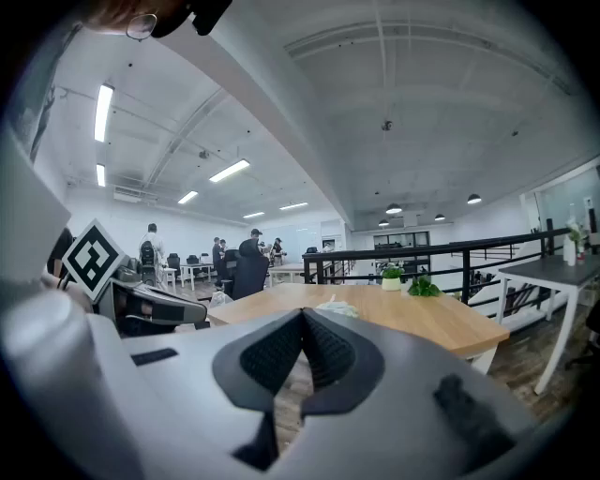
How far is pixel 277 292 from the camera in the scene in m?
0.961

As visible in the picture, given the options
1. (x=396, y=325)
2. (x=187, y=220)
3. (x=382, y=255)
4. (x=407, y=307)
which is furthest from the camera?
(x=187, y=220)

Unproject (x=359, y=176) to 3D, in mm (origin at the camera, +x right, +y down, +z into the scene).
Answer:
(1740, -1966, 3998)

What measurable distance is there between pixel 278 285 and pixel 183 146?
4.014m

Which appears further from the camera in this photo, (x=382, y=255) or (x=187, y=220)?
(x=187, y=220)

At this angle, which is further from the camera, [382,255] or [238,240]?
[238,240]

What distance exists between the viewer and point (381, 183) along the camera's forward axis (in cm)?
424.9

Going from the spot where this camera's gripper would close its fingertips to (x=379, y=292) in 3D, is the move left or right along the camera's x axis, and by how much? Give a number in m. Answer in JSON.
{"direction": "right", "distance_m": 0.476}

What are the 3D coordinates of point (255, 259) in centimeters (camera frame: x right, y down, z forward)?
(-45.3, 18.0, 130.4)

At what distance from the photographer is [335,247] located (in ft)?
18.183

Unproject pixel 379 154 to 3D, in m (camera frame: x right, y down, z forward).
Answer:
(1.924, -2.182, 3.015)

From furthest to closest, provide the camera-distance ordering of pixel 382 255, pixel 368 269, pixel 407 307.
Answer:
pixel 368 269 > pixel 382 255 > pixel 407 307

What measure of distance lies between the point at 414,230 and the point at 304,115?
639.5cm

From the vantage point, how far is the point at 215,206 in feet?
18.487

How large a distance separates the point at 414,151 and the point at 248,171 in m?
4.698

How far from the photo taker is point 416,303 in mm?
543

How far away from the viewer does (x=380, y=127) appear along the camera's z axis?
2.237m

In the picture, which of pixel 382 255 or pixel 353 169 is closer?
pixel 382 255

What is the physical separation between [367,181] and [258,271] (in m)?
4.459

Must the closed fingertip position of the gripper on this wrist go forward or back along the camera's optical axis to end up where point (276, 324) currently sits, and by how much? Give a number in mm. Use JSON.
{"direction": "back", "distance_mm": 28}

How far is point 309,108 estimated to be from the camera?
74.76 inches

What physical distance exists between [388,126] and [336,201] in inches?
71.01

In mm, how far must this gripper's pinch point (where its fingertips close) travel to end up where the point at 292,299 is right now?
774

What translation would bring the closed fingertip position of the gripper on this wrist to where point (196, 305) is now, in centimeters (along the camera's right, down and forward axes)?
(-13.7, 3.5, 4.9)

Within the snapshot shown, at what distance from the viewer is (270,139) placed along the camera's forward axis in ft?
9.389

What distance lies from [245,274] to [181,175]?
15.490 ft

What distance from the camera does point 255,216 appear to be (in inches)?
248.70
